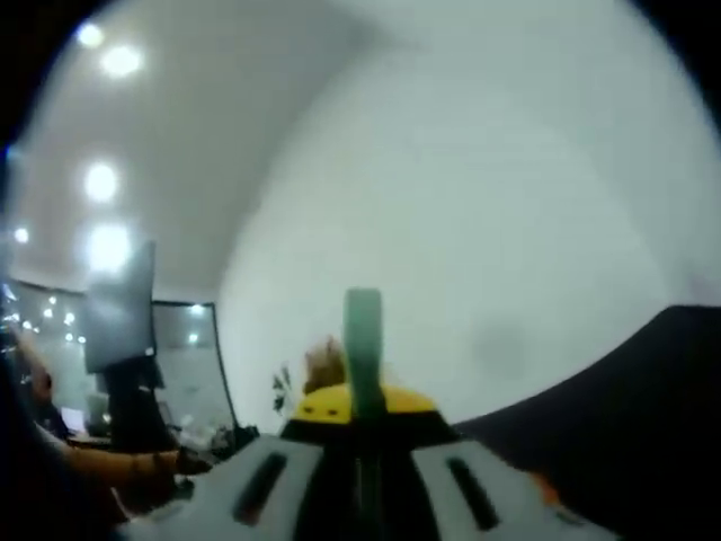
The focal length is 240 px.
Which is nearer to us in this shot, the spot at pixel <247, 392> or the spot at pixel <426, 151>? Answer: spot at pixel <426, 151>
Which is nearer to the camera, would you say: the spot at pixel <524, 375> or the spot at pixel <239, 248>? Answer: spot at pixel <524, 375>
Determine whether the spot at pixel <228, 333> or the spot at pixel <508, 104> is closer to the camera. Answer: spot at pixel <508, 104>
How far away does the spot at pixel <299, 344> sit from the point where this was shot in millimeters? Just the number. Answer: 976
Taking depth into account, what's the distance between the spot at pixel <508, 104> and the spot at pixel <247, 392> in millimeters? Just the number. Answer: 2194
